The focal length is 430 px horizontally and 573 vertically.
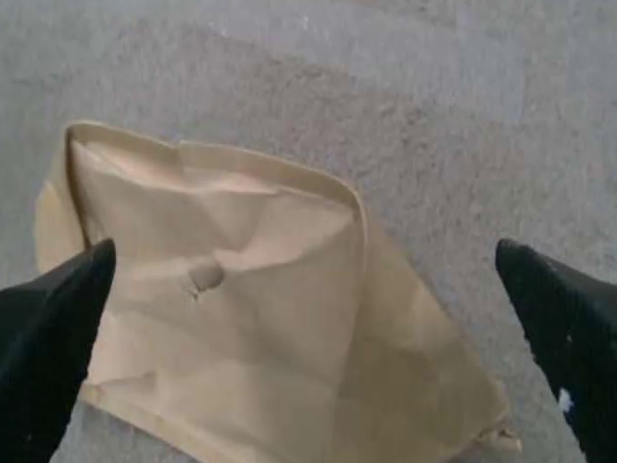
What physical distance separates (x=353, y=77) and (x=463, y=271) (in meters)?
0.114

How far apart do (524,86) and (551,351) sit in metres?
0.201

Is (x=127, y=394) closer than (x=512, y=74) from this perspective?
Yes

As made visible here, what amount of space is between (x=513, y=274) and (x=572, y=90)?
0.627 ft

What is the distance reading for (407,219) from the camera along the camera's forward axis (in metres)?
0.241

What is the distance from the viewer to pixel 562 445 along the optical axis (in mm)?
191

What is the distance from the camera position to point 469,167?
0.826 feet

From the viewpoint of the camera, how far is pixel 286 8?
30.7 cm

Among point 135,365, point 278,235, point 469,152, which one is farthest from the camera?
point 469,152

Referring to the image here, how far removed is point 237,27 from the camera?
0.991 feet

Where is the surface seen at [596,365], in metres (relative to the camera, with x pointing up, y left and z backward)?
(-0.020, -0.056, -0.090)

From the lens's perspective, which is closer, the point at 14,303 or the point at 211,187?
the point at 14,303

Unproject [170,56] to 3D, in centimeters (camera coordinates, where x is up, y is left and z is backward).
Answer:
(8.9, 9.4, -29.4)

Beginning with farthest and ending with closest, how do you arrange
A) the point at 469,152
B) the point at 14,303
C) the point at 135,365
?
the point at 469,152 → the point at 135,365 → the point at 14,303

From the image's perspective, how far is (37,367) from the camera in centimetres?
7.9

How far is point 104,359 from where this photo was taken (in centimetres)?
19.1

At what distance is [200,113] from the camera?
10.81 inches

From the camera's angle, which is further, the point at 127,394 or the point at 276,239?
the point at 127,394

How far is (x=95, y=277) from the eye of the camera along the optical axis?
0.105 metres

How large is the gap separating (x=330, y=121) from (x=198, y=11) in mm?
121

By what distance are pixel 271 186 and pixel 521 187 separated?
0.511ft

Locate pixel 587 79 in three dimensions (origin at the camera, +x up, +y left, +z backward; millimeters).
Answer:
(66, -160, -271)

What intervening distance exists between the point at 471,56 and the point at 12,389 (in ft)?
0.920
